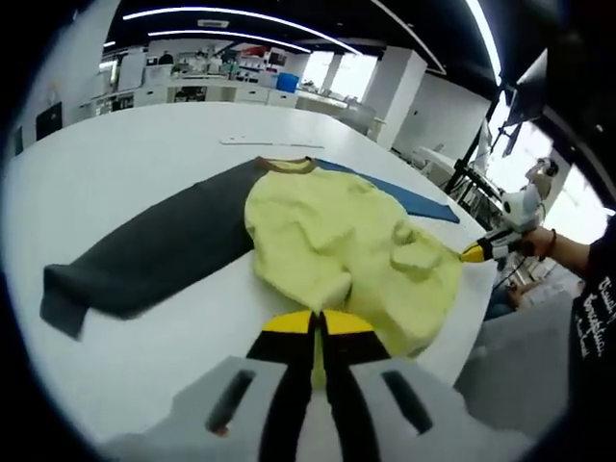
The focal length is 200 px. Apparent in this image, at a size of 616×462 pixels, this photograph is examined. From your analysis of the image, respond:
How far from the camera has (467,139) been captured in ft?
10.959

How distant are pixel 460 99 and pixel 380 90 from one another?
6.661ft

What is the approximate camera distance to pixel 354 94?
4.693 m

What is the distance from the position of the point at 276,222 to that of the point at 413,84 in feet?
16.576

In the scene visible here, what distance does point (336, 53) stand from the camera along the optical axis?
4739 millimetres

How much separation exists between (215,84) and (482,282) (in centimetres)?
272.9

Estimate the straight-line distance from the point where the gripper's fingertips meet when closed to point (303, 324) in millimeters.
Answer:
29

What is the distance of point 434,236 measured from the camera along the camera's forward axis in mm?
377

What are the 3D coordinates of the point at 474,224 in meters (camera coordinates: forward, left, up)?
(0.560, -0.563, 0.004)

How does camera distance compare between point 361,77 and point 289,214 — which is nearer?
point 289,214

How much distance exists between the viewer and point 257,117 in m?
0.652

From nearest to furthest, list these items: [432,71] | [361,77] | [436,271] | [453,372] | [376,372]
[376,372]
[453,372]
[436,271]
[432,71]
[361,77]

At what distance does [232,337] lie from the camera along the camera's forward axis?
0.138 m

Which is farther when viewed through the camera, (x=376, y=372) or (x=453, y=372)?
(x=453, y=372)

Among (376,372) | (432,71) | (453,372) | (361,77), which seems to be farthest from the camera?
(361,77)

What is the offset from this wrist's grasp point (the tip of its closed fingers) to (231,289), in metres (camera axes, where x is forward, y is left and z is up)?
(0.048, 0.076, -0.009)

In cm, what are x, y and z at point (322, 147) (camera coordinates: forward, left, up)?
(56.9, -2.2, 23.1)

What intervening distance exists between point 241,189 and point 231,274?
0.151 metres

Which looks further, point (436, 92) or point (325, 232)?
point (436, 92)

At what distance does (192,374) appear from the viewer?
3.95 inches

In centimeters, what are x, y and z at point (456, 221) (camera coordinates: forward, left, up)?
(49.2, -41.4, 1.2)

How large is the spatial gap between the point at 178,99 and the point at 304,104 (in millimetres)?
3138

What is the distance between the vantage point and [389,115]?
12.397 feet

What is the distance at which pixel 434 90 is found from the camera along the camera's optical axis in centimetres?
361.7

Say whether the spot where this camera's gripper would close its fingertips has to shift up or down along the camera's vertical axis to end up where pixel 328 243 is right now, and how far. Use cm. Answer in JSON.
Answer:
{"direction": "up", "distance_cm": 3.1}

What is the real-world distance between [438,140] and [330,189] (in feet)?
16.566

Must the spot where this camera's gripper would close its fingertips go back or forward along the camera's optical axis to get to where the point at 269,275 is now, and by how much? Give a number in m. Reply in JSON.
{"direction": "forward", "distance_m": 0.054}
